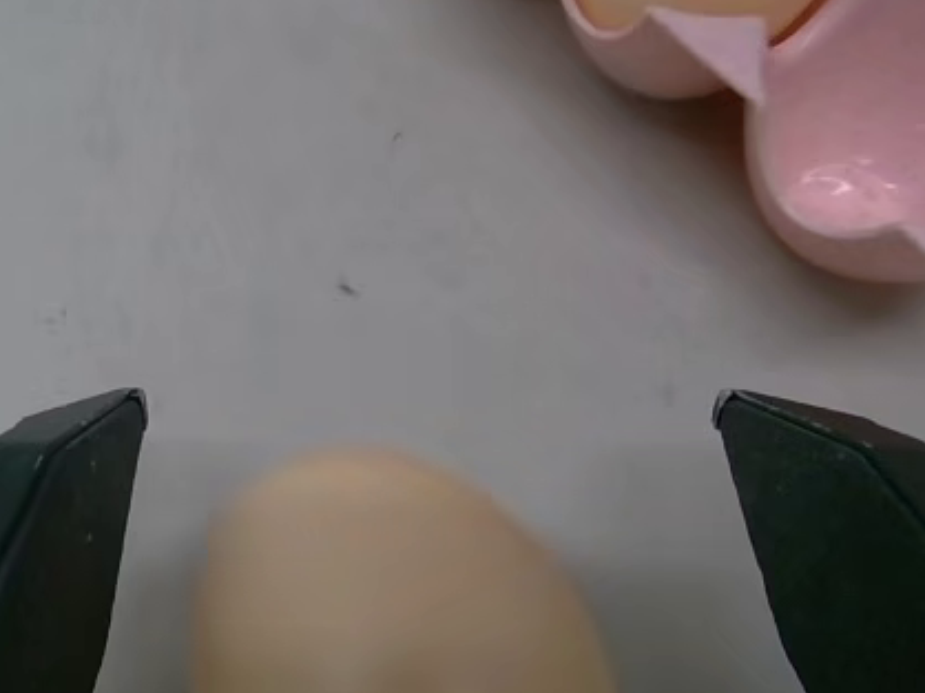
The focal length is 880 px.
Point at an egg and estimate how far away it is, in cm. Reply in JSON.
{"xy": [406, 663], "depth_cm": 8.2}
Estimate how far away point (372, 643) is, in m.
0.083
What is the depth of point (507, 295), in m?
0.129
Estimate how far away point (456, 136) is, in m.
0.145
